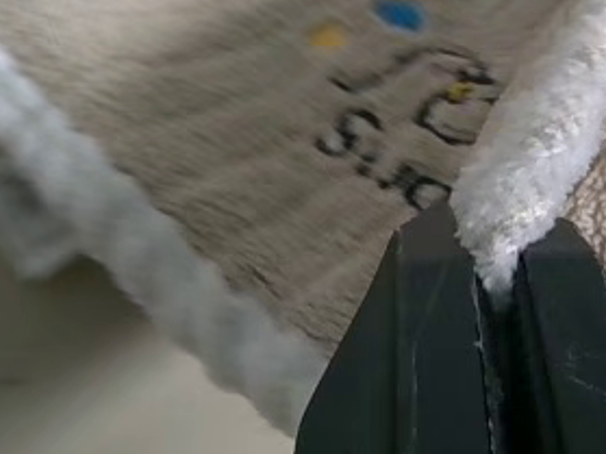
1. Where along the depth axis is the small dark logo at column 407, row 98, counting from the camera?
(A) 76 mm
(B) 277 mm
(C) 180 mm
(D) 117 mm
C
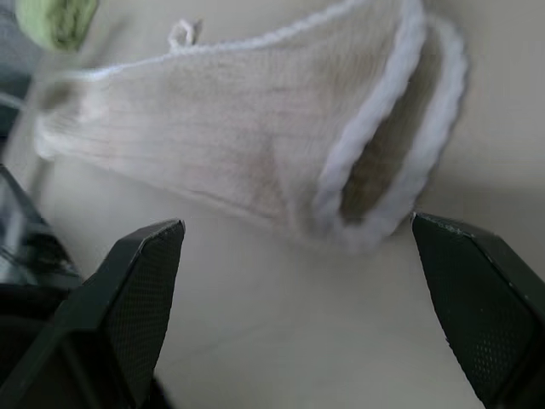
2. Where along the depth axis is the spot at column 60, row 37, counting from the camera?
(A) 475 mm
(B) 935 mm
A
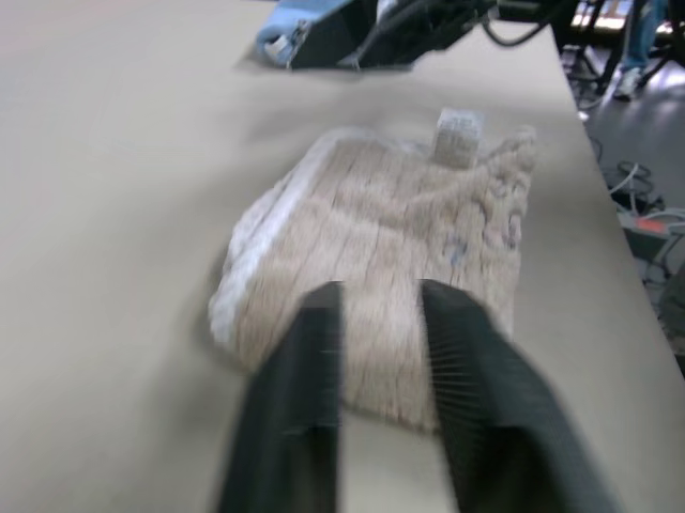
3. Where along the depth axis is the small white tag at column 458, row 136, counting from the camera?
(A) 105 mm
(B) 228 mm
B
